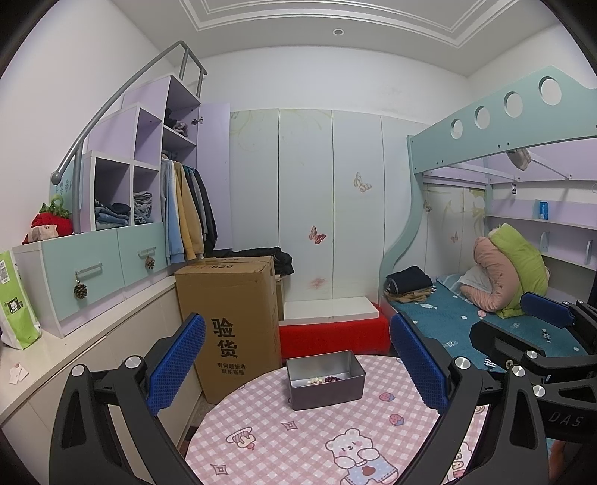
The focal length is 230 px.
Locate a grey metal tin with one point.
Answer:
[325, 379]

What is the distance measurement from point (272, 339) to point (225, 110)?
1.575 m

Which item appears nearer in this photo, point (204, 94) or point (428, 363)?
point (428, 363)

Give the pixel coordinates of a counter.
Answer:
(75, 336)

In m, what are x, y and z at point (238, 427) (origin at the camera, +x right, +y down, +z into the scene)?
(-0.111, 0.320, 0.316)

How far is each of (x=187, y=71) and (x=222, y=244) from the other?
5.300 ft

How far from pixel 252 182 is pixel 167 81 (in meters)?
0.965

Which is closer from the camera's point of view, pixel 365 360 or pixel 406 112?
pixel 365 360

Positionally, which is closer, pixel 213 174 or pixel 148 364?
pixel 148 364

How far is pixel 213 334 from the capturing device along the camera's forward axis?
100.8 centimetres

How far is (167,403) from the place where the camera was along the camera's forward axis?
0.215 feet

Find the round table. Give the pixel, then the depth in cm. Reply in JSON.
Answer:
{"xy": [299, 440], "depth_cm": 29.0}

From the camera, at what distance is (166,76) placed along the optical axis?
2.969 feet

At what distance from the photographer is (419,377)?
76mm

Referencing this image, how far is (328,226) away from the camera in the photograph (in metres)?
1.678

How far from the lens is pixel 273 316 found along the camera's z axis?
1.121m

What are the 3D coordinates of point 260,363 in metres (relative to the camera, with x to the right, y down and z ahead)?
(-0.196, 0.566, 1.041)

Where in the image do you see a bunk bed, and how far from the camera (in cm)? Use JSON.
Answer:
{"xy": [435, 319], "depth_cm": 117.6}

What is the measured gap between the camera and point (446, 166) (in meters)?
1.156

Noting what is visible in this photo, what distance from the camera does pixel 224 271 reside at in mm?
965

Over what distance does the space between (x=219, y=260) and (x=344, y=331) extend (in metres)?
0.894

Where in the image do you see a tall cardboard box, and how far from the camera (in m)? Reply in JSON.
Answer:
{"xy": [230, 317], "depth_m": 0.990}
